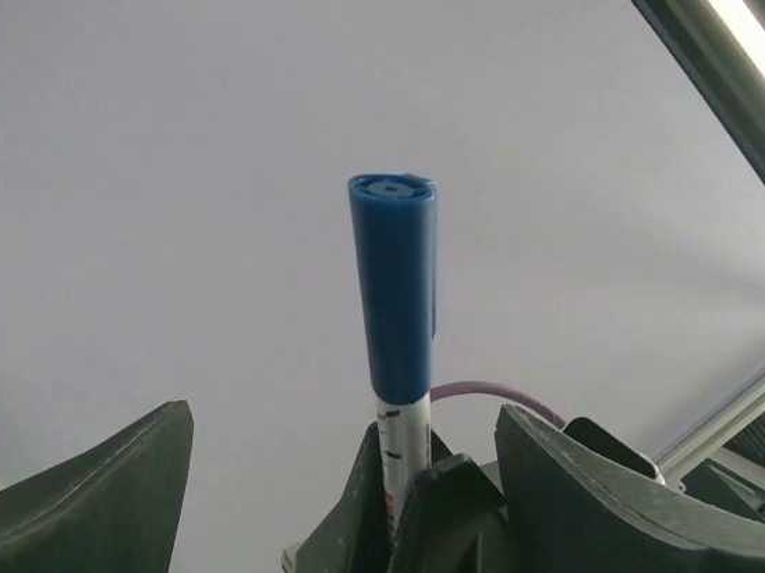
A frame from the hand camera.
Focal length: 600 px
(1) lateral offset of the blue marker at (390, 198) from the gripper fingers?
Solution: right 0.7 cm
